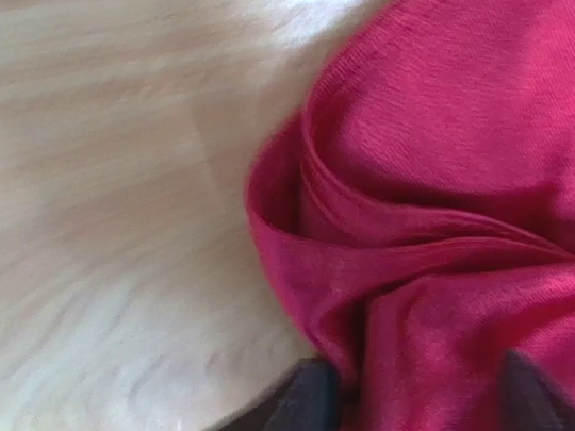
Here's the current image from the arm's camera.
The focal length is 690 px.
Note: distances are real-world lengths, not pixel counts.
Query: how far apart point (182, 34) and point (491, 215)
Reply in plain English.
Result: Measured point to point, point (182, 34) and point (491, 215) are 0.068 meters apart.
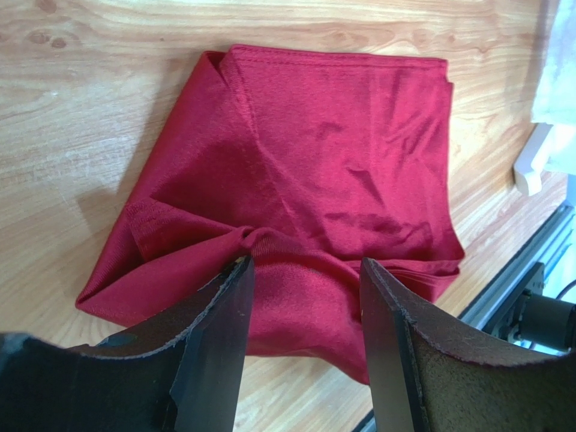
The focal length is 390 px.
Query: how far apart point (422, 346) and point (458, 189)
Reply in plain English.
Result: Measured point to point, point (422, 346) and point (458, 189) are 0.306 meters apart.
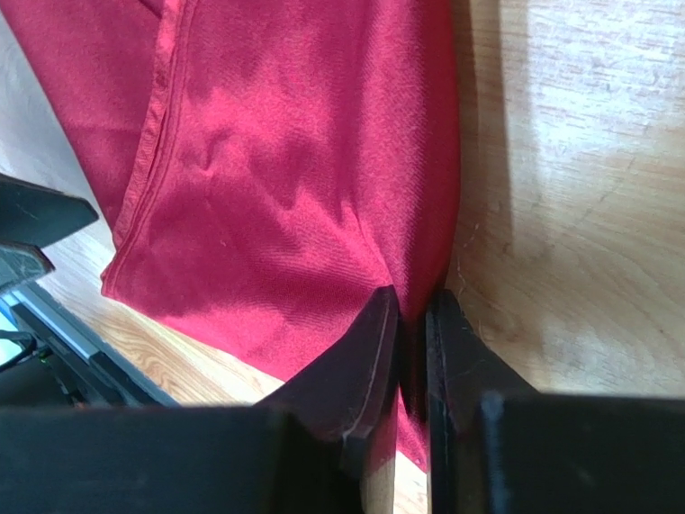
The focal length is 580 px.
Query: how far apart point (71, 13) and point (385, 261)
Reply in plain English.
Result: Measured point to point, point (71, 13) and point (385, 261) are 0.170 meters apart.
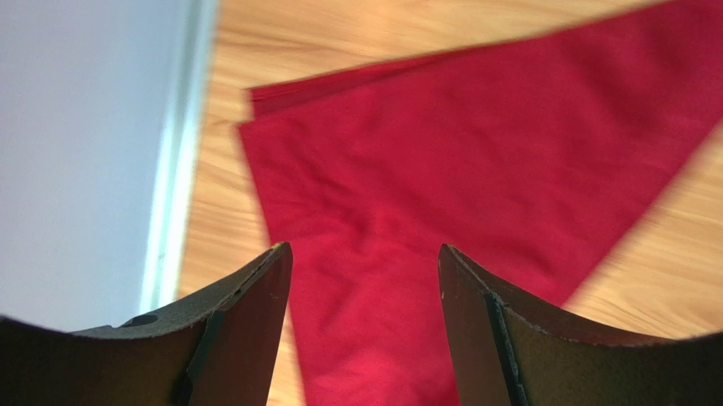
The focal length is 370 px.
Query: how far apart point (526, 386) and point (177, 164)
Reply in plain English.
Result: Measured point to point, point (526, 386) and point (177, 164) are 0.328 meters apart.
